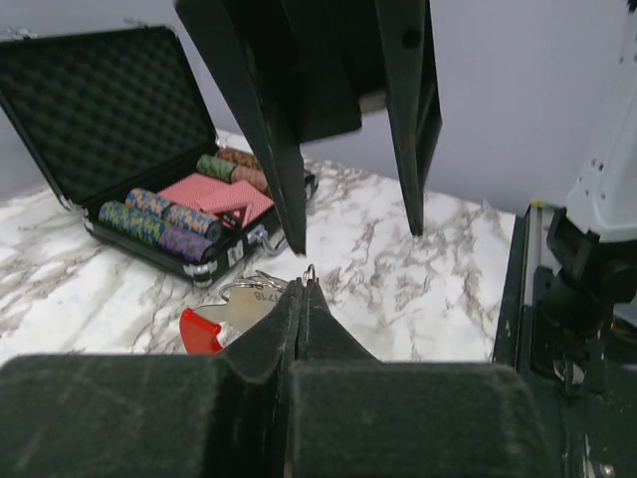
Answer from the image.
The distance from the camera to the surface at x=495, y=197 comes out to 0.738 metres.
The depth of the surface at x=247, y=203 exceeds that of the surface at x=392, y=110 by 0.418 metres.
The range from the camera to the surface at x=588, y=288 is 0.396 metres.
